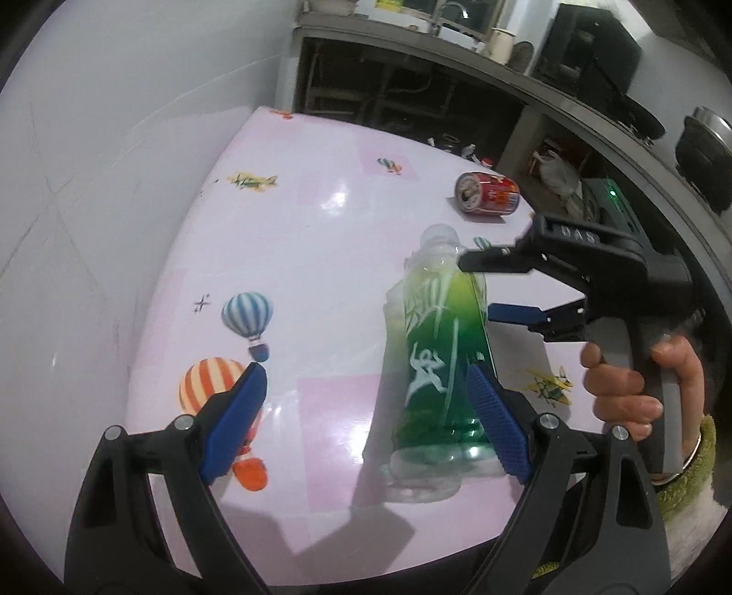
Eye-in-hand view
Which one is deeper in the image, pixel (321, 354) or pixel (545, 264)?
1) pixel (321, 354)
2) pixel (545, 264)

1

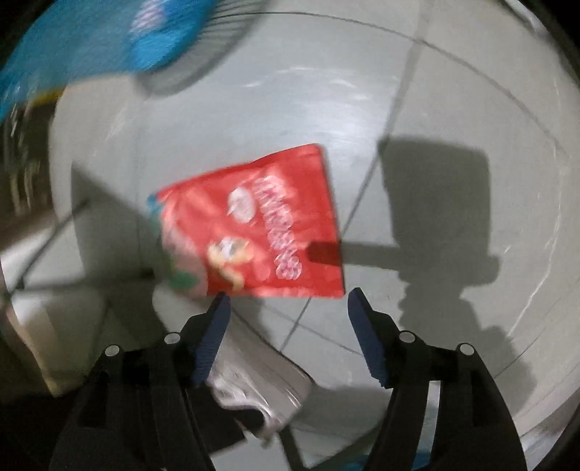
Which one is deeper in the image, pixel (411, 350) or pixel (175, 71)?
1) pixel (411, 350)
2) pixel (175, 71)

2

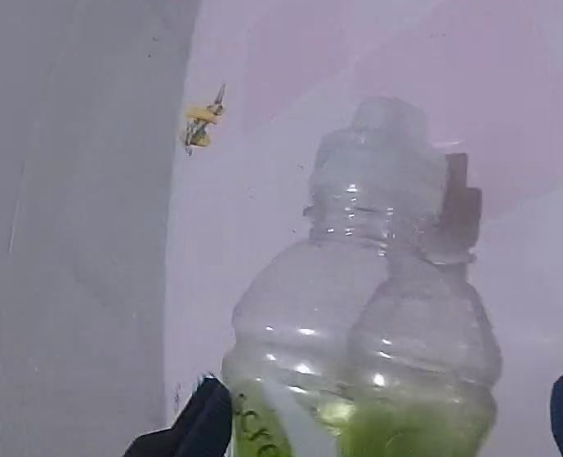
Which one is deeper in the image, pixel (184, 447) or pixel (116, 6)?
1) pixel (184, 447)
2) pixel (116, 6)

2

